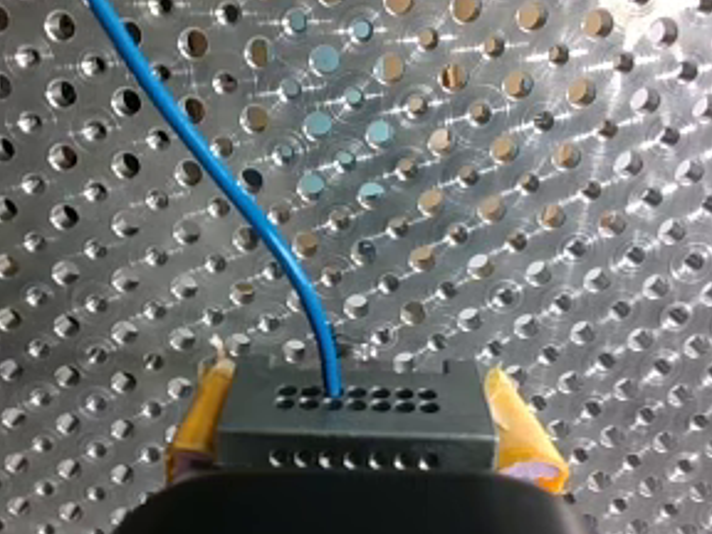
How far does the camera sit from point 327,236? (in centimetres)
Close to 25 centimetres.

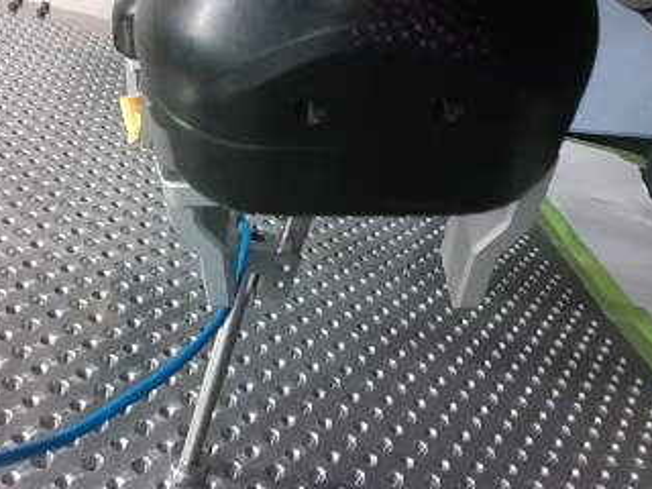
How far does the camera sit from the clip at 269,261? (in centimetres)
Close to 21 centimetres.

